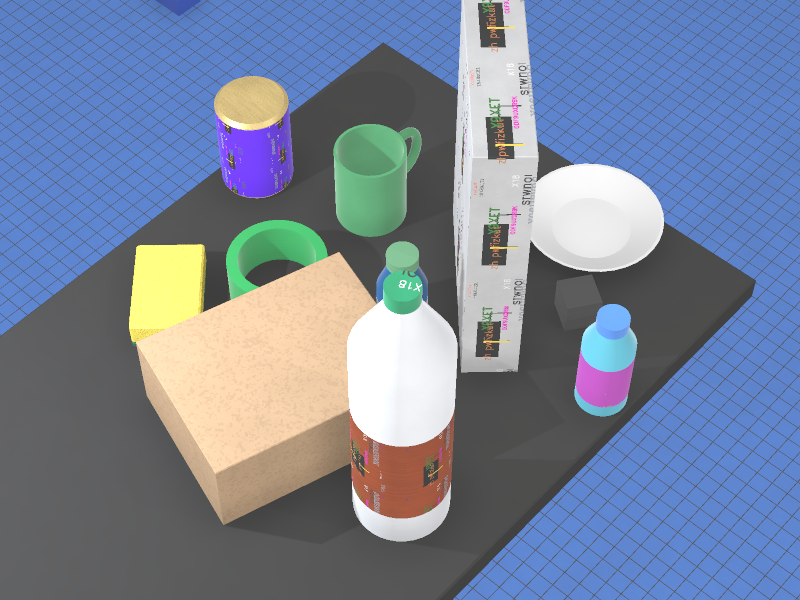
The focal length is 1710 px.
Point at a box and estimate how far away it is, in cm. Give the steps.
Position in the image: (260, 385)
Edge pixels: (236, 297), (322, 476)
Apparent size = sqrt((322 - 236)^2 + (476 - 297)^2) = 199 px
Physical size ≈ 18.2 cm
Distance from the camera = focal length * physical size / apparent size = 1710 * 18.2 / 199 = 156.4 cm
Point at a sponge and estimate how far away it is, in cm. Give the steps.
Position in the image: (166, 287)
Edge pixels: (132, 292), (204, 297)
Apparent size = sqrt((204 - 132)^2 + (297 - 292)^2) = 72 px
Physical size ≈ 7.0 cm
Distance from the camera = focal length * physical size / apparent size = 1710 * 7.0 / 72 = 166.2 cm
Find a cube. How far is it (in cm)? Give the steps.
Position in the image: (577, 302)
Edge pixels: (556, 306), (600, 298)
Apparent size = sqrt((600 - 556)^2 + (306 - 298)^2) = 45 px
Physical size ≈ 4.4 cm
Distance from the camera = focal length * physical size / apparent size = 1710 * 4.4 / 45 = 167.2 cm
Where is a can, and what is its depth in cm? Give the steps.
Position in the image: (254, 136)
Edge pixels: (249, 76), (258, 197)
Apparent size = sqrt((258 - 249)^2 + (197 - 76)^2) = 121 px
Physical size ≈ 12.5 cm
Distance from the camera = focal length * physical size / apparent size = 1710 * 12.5 / 121 = 176.7 cm
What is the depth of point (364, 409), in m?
1.367
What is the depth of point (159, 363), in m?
1.521
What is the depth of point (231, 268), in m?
1.638
